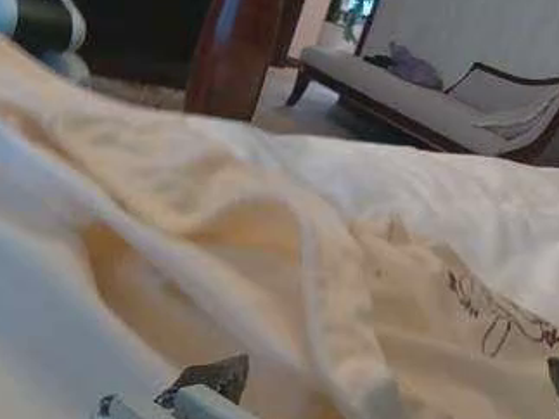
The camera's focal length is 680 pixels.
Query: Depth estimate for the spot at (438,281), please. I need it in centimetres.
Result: Somewhere near 32.1 centimetres.
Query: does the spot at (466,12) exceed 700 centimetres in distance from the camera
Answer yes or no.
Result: no
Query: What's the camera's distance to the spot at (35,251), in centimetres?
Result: About 26.1 centimetres from the camera.
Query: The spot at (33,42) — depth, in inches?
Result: Looks like 84.1 inches.
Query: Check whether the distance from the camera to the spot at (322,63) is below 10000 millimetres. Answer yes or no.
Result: yes
